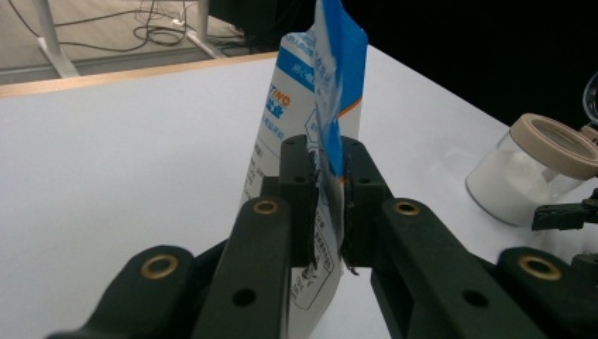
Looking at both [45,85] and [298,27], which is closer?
[45,85]

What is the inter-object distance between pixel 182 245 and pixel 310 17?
169.3 centimetres

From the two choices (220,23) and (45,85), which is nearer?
(45,85)

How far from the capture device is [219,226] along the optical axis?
225 millimetres

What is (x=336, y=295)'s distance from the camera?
0.693ft

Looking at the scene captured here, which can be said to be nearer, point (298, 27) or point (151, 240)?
point (151, 240)

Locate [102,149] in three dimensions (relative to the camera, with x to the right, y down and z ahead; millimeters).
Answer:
(-159, -17, 247)

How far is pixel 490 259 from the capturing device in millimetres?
280

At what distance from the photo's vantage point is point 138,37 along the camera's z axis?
1.728 meters

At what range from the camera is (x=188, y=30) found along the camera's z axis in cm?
193.4

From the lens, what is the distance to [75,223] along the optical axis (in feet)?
0.644

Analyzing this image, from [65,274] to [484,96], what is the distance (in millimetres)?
1163

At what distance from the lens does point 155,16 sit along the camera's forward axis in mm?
1965

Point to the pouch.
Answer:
(296, 72)

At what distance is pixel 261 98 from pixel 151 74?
129 millimetres

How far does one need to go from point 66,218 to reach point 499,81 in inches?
44.81

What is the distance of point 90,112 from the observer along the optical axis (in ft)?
0.899

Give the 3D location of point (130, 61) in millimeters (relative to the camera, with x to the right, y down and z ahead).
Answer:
(-847, -546, 1530)
